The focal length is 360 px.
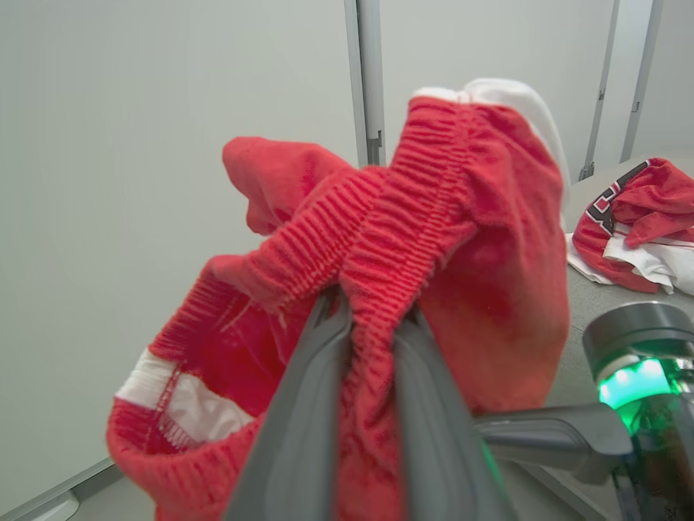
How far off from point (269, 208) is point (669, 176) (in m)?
0.480

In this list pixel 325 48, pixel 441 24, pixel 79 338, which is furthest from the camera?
pixel 441 24

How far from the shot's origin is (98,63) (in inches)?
17.78

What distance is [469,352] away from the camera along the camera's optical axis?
116mm

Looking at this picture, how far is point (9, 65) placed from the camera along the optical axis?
0.407m

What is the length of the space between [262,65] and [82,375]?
562 millimetres

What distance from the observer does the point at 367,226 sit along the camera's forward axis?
82 millimetres

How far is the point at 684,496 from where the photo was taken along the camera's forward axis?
88mm

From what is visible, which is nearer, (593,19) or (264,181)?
(264,181)

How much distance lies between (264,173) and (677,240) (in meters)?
0.503

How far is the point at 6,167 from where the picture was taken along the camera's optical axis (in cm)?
43.9

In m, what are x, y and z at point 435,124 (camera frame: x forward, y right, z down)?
(0.083, 0.021, -0.033)

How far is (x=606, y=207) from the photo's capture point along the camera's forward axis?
16.64 inches

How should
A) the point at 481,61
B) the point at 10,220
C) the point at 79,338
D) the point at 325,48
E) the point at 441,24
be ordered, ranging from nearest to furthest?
the point at 10,220
the point at 79,338
the point at 325,48
the point at 441,24
the point at 481,61

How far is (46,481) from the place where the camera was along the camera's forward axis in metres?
0.591

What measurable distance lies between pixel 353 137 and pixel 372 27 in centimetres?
20.5

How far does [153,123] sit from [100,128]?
6.4 cm

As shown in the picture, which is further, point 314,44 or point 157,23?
point 314,44

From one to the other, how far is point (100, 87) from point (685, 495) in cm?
62.5

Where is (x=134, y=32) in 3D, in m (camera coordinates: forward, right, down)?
(0.459, -0.276, -0.296)

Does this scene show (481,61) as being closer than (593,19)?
Yes

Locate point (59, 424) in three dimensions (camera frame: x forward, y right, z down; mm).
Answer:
(575, -449, 257)

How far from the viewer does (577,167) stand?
4.395ft
